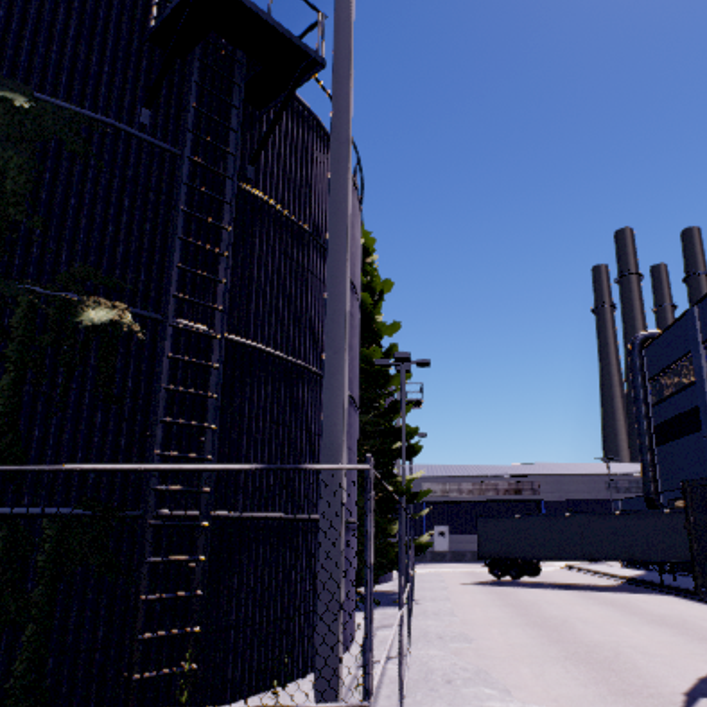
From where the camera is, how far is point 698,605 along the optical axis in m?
19.6

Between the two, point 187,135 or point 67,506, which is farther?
point 187,135

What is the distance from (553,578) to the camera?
3323 centimetres

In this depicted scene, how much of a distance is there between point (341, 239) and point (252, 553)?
6910 millimetres

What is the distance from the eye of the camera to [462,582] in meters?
32.3

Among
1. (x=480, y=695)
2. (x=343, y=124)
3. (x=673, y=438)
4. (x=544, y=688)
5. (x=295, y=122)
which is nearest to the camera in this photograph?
(x=343, y=124)

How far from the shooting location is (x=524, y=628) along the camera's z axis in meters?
15.9

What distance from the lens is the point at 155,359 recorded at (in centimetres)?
960

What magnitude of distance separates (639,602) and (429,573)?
64.1 feet

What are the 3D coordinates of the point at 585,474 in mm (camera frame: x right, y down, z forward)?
(24843, 12958, 58159)

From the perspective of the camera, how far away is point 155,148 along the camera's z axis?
34.5 feet

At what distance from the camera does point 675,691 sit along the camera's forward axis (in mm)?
9084

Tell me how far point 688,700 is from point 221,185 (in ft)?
39.8

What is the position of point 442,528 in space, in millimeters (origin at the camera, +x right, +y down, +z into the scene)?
(9712, 18981, 60373)

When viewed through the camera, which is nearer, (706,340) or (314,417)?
(314,417)

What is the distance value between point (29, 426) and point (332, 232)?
18.7 ft

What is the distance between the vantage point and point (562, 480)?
5842cm

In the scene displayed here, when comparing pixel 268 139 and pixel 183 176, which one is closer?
pixel 183 176

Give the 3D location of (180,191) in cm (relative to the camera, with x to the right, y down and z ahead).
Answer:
(-282, -267, 1016)

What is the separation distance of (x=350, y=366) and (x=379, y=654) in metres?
6.85

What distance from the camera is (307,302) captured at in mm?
12713

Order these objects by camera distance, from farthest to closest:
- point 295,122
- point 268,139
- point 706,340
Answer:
point 706,340, point 295,122, point 268,139

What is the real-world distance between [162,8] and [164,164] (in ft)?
10.2
